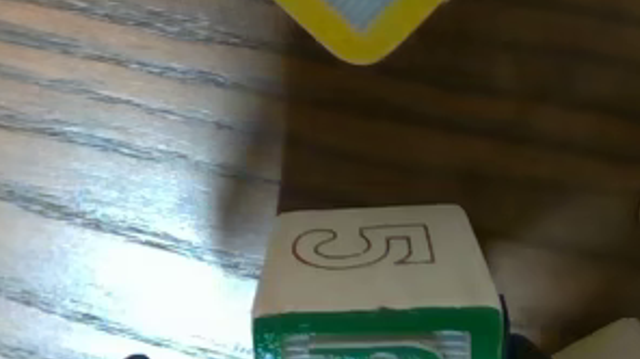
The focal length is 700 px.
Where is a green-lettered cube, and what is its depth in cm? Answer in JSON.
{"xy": [375, 306], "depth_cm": 8.3}
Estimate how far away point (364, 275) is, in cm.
9.0
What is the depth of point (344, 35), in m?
0.073
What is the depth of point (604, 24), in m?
0.100
